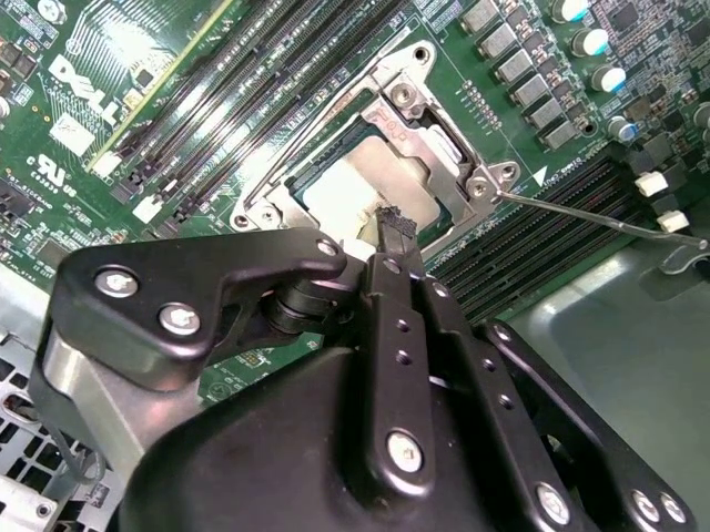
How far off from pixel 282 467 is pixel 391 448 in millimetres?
16

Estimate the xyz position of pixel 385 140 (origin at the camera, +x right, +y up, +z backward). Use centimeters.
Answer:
(1.2, 4.4, -16.0)

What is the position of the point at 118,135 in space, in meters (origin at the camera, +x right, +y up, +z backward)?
(-0.072, 0.039, -0.133)

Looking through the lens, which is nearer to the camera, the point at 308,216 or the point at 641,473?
the point at 641,473

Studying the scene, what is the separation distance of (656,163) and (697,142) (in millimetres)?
22

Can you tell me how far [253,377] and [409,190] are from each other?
129mm

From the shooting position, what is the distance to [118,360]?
6.9cm

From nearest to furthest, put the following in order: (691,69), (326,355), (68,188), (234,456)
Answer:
(234,456), (326,355), (691,69), (68,188)

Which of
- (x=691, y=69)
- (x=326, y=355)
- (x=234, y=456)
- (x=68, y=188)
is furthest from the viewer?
(x=68, y=188)

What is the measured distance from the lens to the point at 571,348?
0.593ft

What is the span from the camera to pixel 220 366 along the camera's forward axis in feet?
0.735

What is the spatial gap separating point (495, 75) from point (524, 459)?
0.426 feet

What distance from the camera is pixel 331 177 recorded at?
165mm

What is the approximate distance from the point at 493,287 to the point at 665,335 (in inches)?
2.58

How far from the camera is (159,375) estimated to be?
69 millimetres

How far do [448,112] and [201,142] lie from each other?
0.092 meters

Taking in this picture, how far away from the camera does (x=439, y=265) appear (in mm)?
192

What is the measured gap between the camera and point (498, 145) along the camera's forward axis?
16.7 centimetres

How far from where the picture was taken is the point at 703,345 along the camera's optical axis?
147mm

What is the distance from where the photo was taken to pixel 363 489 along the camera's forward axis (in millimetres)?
61

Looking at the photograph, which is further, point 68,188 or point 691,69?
point 68,188

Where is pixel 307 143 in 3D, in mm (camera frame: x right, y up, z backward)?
(-17, 44, -164)

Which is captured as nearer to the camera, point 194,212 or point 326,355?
point 326,355
